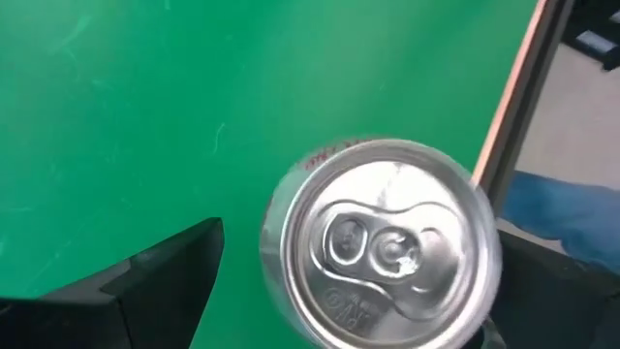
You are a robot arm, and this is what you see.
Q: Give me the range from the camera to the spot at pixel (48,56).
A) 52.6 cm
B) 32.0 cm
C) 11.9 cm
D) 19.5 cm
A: D
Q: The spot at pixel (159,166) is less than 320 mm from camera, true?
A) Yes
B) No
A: A
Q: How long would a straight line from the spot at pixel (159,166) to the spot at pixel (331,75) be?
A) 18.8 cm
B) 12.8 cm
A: B
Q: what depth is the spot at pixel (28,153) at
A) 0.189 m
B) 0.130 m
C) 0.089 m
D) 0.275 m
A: A
